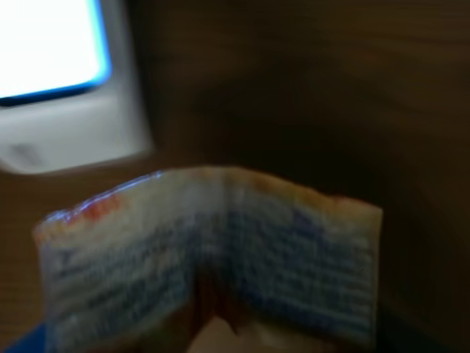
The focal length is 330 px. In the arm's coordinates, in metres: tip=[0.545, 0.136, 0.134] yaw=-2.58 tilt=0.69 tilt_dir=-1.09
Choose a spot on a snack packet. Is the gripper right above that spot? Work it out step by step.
Snack packet: at (203, 242)
Going straight down, the gripper lands at: (209, 289)
Error right in the image ≈ -0.003 m
Error up in the image ≈ 0.012 m
Image right, in the arm's axes = (cos(yaw), sin(yaw)) = (cos(-2.58), sin(-2.58)) = (-0.846, -0.533)
Image up, in the arm's axes = (-sin(yaw), cos(yaw)) = (0.533, -0.846)
Move = error right × image right + error up × image up = -0.003 × (-0.846, -0.533) + 0.012 × (0.533, -0.846) = (0.009, -0.009) m
Goal = tip + move = (0.545, 0.136) + (0.009, -0.009) = (0.554, 0.127) m
Length of the move = √(0.009² + (-0.009)²) = 0.013 m
Lined up (within 0.02 m)? 0.013 < 0.02, so yes
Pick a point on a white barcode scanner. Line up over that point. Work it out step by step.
White barcode scanner: at (32, 42)
Going straight down, the gripper lands at: (209, 289)
Error right in the image ≈ -0.096 m
Error up in the image ≈ 0.123 m
Image right, in the arm's axes = (cos(yaw), sin(yaw)) = (cos(-2.58), sin(-2.58)) = (-0.846, -0.533)
Image up, in the arm's axes = (-sin(yaw), cos(yaw)) = (0.533, -0.846)
Move = error right × image right + error up × image up = -0.096 × (-0.846, -0.533) + 0.123 × (0.533, -0.846) = (0.147, -0.053) m
Goal = tip + move = (0.545, 0.136) + (0.147, -0.053) = (0.692, 0.083) m
Length of the move = √(0.147² + (-0.053)²) = 0.156 m
Lined up before moving (within 0.02 m)? 0.156 ≥ 0.02, so no
